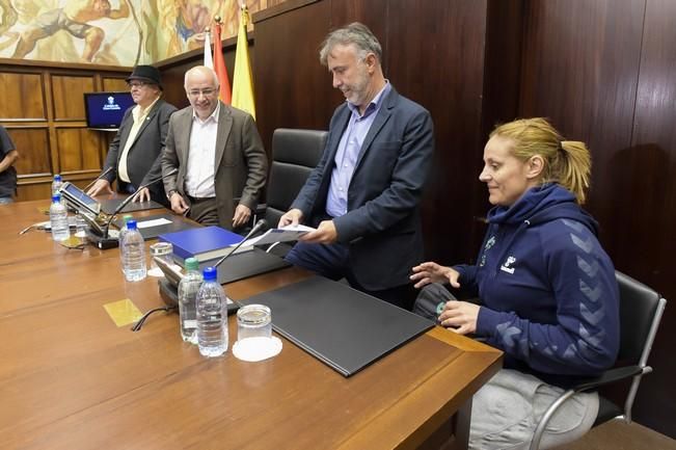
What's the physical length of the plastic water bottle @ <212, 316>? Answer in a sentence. The longest measurement of the plastic water bottle @ <212, 316> is around 0.22 metres.
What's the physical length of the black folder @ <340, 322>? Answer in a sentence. The longest measurement of the black folder @ <340, 322> is around 0.50 metres.
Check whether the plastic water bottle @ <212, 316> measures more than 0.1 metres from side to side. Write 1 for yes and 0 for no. 0
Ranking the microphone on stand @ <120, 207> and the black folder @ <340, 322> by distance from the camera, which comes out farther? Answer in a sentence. Of the microphone on stand @ <120, 207> and the black folder @ <340, 322>, the more distant from the viewpoint is the microphone on stand.
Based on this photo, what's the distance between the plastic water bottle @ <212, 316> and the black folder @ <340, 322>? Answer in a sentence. The plastic water bottle @ <212, 316> and the black folder @ <340, 322> sit about 0.33 metres from each other.
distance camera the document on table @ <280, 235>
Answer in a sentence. In camera coordinates, the document on table @ <280, 235> has a depth of 1.87 metres.
